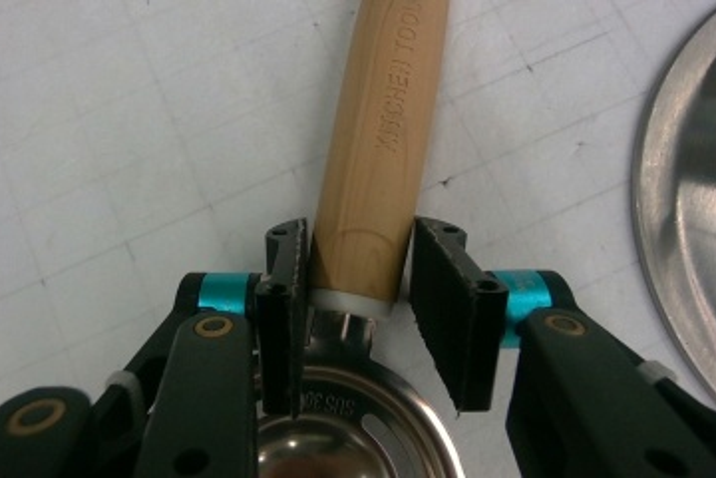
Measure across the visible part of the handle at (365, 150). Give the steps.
True span ≈ 2.1 cm
Endpoints: (330, 143), (424, 162)
Apparent span = √((424 - 330)² + (162 - 143)²) = 96 px
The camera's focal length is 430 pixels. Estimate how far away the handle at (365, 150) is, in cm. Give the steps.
Depth = focal length · true span / apparent span = 430 · 2.1 / 96 = 9.4 cm
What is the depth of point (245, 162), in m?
0.12
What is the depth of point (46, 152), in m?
0.12
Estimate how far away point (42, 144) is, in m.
0.12
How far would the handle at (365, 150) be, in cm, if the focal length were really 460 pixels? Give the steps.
Depth = focal length · true span / apparent span = 460 · 2.1 / 96 = 10.1 cm
